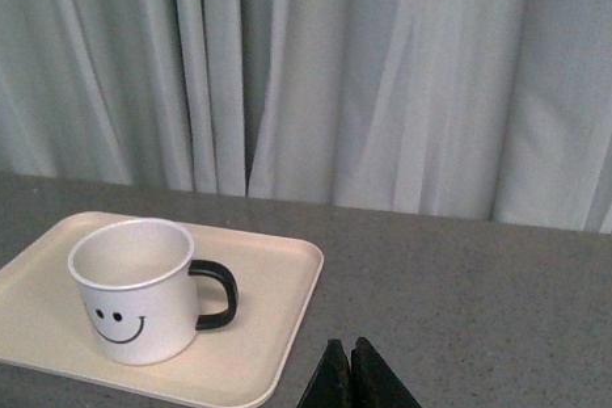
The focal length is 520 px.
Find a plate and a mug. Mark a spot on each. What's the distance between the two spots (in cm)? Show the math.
Plate: pixel (269, 311), depth ≈ 48.4 cm
Mug: pixel (138, 290), depth ≈ 37.4 cm
Offset across the image ≈ 9.1 cm
Depth offset = 48.4 − 37.4 = 11.0 cm
Total distance = √(offset across the image² + depth offset²) = √(9.1² + 11.0²) = 14.3 cm
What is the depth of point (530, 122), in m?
0.535
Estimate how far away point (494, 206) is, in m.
0.624
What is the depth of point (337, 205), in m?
0.653
